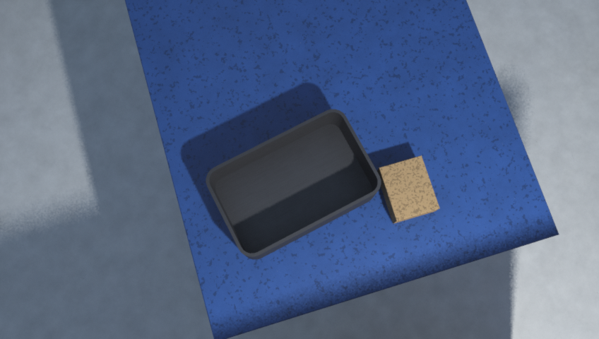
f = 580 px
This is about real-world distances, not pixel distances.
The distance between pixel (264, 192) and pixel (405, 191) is 0.274 metres.
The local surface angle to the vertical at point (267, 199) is 90°.
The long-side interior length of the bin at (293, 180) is 0.279 metres.
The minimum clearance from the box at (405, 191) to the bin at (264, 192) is 0.012 metres.
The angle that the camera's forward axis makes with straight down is 12°.
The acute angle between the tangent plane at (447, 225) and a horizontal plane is 0°.
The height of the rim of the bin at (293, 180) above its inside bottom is 0.079 metres.
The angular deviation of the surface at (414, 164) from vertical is 90°.
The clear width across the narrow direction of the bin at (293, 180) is 0.171 metres.
